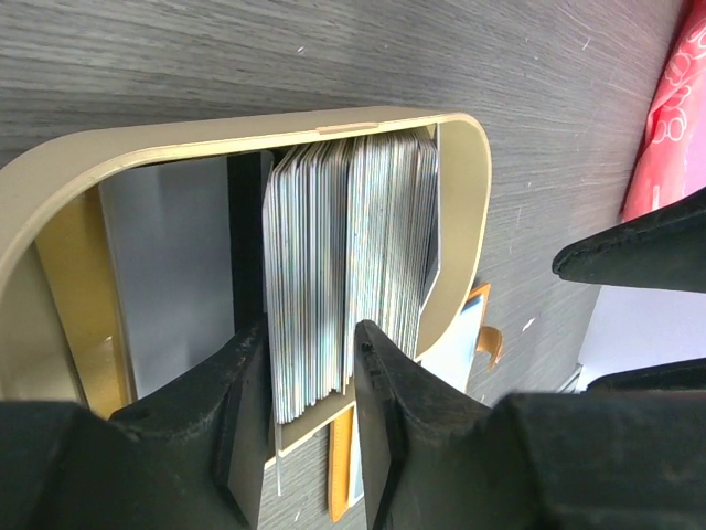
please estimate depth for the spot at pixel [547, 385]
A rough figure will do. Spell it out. Sixty-three centimetres.
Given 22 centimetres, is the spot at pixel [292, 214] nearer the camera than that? Yes.
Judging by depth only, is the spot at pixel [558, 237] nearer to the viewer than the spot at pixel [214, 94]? No.
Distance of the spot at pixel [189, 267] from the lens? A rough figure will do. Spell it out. Thirteen centimetres.
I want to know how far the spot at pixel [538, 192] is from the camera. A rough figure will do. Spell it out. Thirty-eight centimetres.
